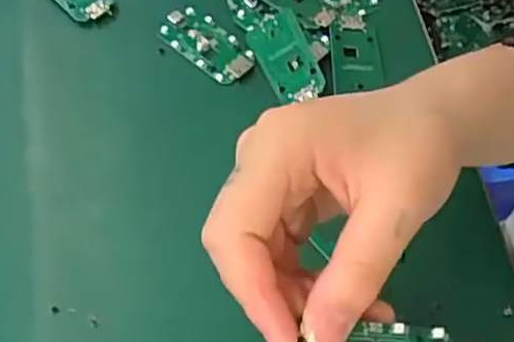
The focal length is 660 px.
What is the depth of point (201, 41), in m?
0.400
